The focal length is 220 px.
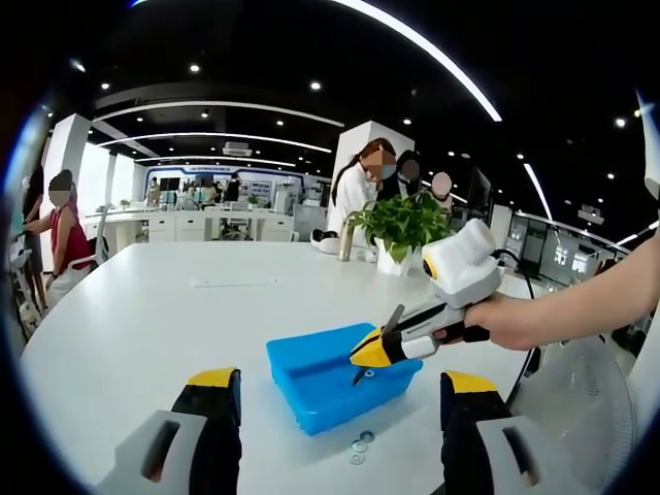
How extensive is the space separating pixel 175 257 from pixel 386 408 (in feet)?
2.67

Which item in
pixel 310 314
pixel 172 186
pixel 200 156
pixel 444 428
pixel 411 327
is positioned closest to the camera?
pixel 444 428

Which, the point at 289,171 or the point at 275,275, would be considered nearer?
the point at 275,275

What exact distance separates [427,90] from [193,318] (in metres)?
2.99

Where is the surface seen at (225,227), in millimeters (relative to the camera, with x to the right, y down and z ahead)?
(-2437, -838, 3987)

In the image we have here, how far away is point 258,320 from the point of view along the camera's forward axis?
0.38 m

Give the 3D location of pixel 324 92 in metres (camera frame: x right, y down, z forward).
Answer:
(-0.257, -2.440, 2.284)

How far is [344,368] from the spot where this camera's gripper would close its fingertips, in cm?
20.0

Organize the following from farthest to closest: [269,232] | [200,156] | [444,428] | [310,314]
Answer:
1. [200,156]
2. [269,232]
3. [310,314]
4. [444,428]

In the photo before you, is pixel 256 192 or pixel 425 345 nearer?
pixel 425 345

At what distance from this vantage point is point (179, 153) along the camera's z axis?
3826 mm

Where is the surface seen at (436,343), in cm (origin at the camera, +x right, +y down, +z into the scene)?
(9.3, 7.5, 19.1)

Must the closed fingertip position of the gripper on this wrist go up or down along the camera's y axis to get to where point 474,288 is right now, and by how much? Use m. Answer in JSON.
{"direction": "up", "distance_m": 0.039}

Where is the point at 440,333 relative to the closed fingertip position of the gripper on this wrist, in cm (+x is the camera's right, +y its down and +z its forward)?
(9.3, 0.6, 7.5)

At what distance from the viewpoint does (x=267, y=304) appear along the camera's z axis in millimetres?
450

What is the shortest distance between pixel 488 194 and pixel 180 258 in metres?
2.48

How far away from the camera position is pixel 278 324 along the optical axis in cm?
38.7

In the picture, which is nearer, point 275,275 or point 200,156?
point 275,275

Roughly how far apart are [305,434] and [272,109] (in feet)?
13.29

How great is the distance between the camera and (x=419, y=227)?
706mm

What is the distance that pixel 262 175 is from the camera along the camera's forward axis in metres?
4.62

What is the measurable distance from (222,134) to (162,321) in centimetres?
492.0

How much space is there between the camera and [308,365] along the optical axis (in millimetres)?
282

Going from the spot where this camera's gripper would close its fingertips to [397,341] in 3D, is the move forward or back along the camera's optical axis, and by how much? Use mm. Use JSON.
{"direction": "forward", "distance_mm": 92}

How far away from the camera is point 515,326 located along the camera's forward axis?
15.6cm

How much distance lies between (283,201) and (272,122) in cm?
189.6

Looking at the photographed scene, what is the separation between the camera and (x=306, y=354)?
0.28m
